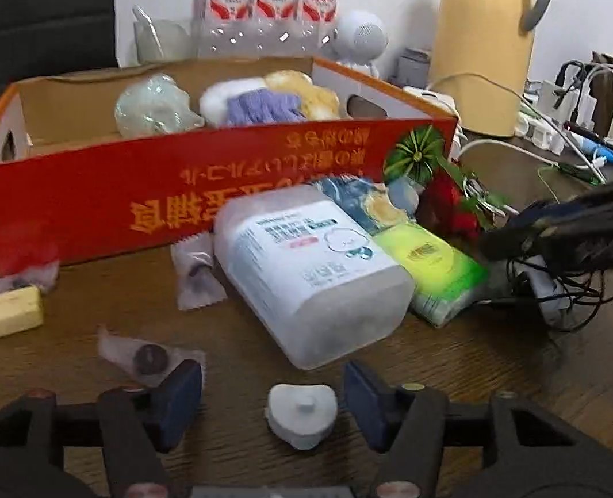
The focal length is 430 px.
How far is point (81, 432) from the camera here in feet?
0.28

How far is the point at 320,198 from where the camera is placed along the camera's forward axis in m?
0.22

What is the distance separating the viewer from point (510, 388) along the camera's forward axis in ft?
0.60

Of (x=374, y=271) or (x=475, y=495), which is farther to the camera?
(x=374, y=271)

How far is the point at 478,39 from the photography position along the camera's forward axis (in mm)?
469

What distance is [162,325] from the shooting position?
0.634 ft

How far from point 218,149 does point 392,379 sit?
146 mm

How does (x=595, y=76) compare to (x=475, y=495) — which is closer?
(x=475, y=495)

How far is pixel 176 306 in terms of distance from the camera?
0.20m

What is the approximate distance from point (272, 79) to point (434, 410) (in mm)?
375

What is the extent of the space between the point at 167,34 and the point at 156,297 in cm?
42.5

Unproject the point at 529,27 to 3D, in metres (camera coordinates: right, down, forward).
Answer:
(0.287, -0.280, 0.440)

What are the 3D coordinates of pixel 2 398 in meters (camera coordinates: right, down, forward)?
(-0.129, 0.064, 0.142)

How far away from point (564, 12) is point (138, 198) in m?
0.97

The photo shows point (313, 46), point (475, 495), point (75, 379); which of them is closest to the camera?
point (475, 495)

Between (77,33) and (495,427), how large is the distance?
0.47 m

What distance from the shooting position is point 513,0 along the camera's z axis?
429mm

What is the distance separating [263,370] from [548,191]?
0.37 meters

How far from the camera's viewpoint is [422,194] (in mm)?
297

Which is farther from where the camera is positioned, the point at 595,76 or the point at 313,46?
the point at 595,76

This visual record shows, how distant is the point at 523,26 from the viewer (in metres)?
0.44

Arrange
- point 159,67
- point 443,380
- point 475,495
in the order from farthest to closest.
point 159,67 > point 443,380 > point 475,495

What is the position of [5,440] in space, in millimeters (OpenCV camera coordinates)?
(-63, 40, 67)
